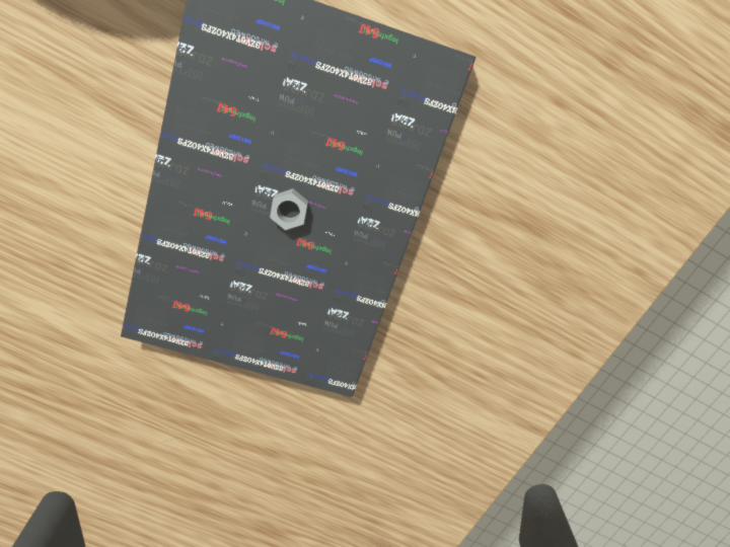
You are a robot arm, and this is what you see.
From the viewpoint of this photo, the nut @ x=286, y=220 is two hundred ninety-three millimetres away.
From the viewpoint of this photo, the spot at pixel x=231, y=426 is three hundred sixty-two millimetres away.
From the viewpoint of this photo, the spot at pixel x=210, y=424 is three hundred sixty-one millimetres away.
